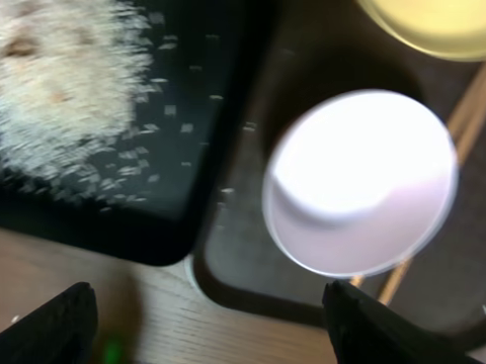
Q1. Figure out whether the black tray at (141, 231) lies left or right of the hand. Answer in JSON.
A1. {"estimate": "left"}

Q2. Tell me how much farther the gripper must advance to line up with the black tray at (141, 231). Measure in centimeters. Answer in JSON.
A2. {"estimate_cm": 13.0}

